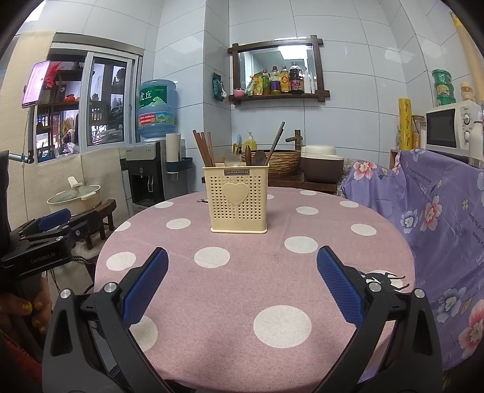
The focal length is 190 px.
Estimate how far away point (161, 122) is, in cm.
100.6
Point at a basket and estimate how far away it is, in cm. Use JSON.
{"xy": [281, 162], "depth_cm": 99.4}
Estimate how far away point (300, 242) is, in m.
0.37
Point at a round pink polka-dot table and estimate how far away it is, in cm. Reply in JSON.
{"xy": [242, 272], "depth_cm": 28.9}
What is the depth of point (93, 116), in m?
0.88
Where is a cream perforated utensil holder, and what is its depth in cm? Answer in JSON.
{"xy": [239, 199], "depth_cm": 40.2}
